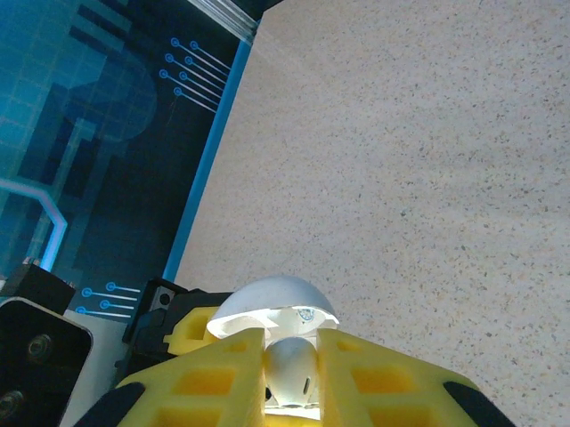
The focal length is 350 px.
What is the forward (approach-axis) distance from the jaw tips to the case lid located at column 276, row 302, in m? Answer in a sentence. Ignoring sideways offset, the case lid located at column 276, row 302 is ahead of the fingertips along the gripper's axis by 0.012 metres.
